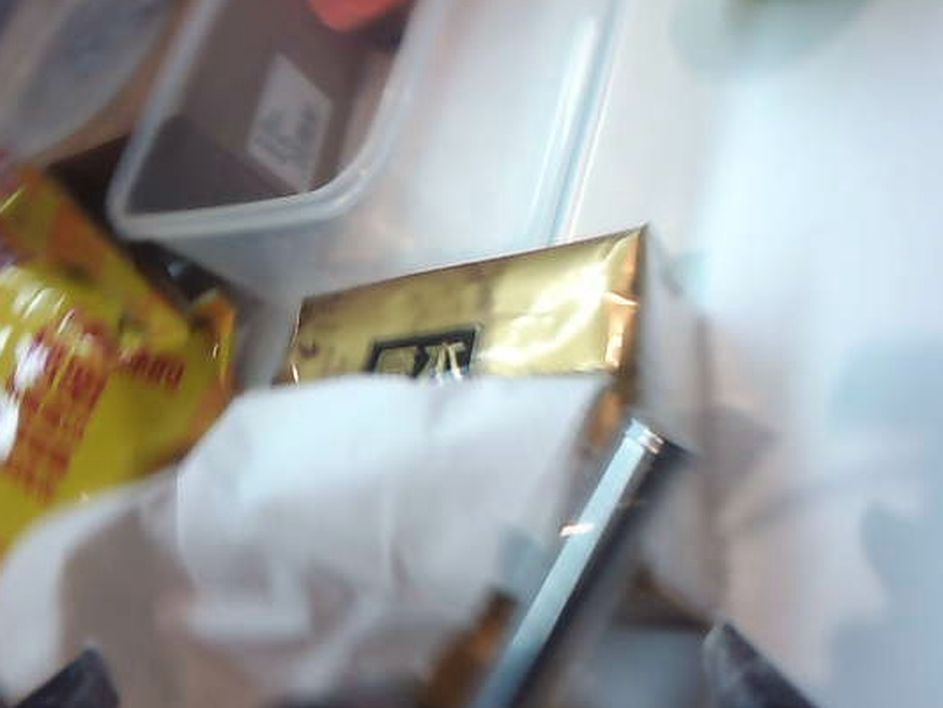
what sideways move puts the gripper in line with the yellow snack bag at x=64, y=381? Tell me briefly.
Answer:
Probably 4.7 inches left.
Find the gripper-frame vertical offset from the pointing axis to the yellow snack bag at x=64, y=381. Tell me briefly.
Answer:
Move the gripper 1.9 inches down.
